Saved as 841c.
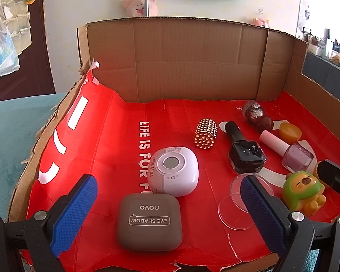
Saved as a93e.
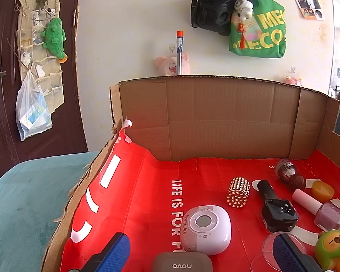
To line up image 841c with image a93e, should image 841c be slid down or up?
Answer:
down
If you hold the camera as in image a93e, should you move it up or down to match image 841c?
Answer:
down
